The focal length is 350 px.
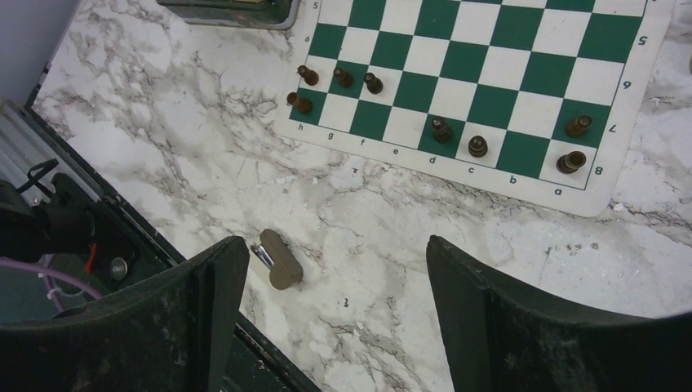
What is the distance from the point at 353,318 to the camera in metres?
0.363

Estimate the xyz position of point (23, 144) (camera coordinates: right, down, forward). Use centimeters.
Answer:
(-51.5, -8.4, 55.7)

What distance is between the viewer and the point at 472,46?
335mm

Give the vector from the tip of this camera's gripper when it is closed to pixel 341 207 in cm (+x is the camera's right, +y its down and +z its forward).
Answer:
(-0.2, -1.0, 22.5)

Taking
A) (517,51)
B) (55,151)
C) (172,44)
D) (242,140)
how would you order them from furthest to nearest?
1. (55,151)
2. (172,44)
3. (242,140)
4. (517,51)

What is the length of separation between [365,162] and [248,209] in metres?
0.149

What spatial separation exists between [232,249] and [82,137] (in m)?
0.531

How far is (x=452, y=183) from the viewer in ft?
1.106

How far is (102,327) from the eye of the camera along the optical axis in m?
0.062

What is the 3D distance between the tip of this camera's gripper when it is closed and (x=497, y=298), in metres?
0.079

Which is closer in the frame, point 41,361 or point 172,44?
point 41,361

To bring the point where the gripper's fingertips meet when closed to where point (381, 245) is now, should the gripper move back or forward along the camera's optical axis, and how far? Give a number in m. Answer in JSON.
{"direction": "forward", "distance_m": 0.208}

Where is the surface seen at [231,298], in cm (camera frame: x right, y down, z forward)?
(-4.2, 3.7, 12.9)

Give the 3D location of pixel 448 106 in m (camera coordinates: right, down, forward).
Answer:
(0.097, -0.088, 0.341)

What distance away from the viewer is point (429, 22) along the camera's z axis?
35.0 centimetres

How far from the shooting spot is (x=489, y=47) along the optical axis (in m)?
0.330

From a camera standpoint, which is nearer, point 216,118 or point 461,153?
point 461,153

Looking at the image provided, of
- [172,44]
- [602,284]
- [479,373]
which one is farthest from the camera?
[172,44]

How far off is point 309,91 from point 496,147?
0.669 ft

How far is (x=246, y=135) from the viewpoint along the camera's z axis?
1.371ft

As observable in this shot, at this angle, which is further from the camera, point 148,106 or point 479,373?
point 148,106

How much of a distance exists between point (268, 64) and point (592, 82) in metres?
0.328

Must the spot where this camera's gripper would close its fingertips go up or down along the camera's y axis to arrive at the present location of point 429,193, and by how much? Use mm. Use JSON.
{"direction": "up", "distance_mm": 23}

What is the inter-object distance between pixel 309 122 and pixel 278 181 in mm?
74

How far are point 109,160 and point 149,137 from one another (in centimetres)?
7.9

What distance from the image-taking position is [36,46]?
56.7cm

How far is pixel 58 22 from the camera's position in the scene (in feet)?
1.865
